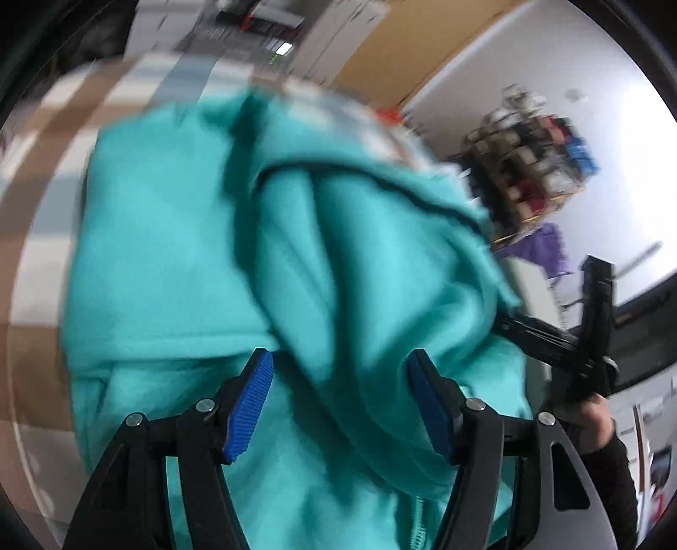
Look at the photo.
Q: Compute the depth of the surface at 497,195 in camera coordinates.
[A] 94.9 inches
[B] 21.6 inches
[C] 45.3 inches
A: C
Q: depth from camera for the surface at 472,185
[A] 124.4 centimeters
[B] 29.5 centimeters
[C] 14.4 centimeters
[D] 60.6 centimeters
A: A
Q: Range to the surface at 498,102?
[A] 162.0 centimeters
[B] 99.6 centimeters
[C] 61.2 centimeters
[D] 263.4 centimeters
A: B
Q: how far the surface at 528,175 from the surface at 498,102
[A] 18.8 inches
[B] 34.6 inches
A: A
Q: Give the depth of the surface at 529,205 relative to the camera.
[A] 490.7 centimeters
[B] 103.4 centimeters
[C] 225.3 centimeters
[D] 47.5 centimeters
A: B
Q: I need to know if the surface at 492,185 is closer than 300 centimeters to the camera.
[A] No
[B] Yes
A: B
